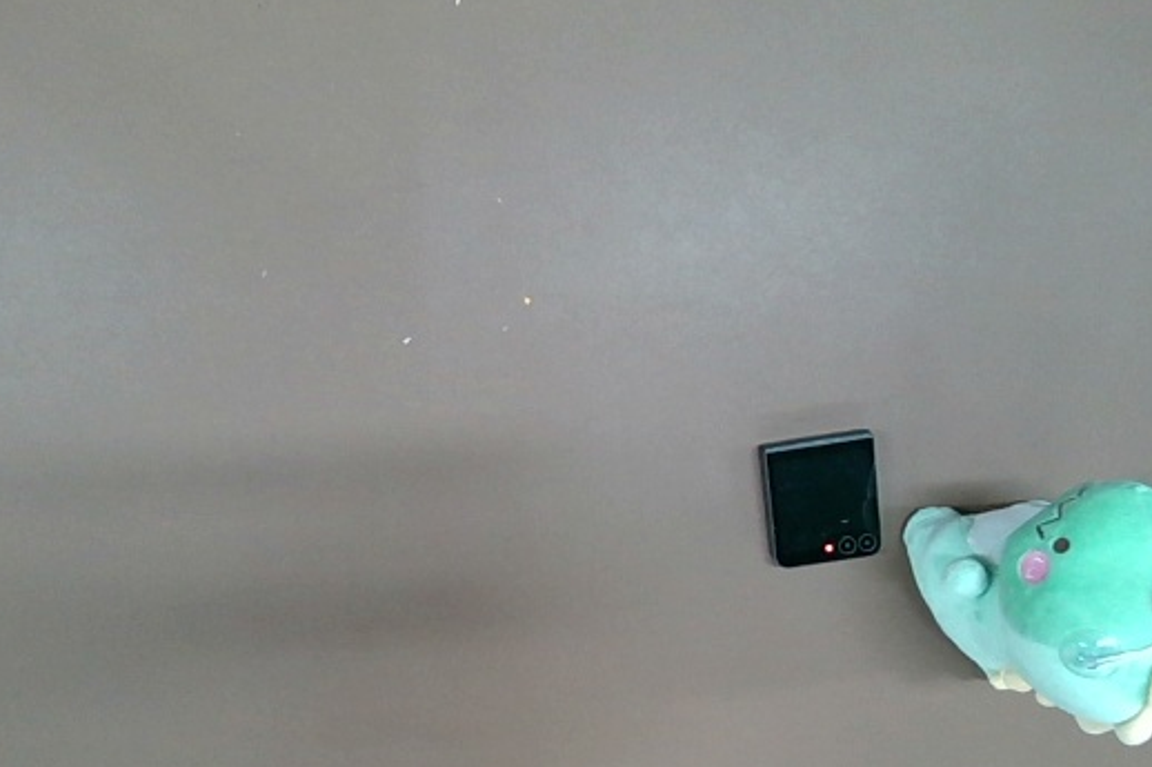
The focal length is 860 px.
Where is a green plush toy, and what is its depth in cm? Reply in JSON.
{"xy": [1086, 599], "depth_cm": 41.9}
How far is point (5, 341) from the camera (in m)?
0.554
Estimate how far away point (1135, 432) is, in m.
0.565
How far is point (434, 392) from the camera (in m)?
0.561
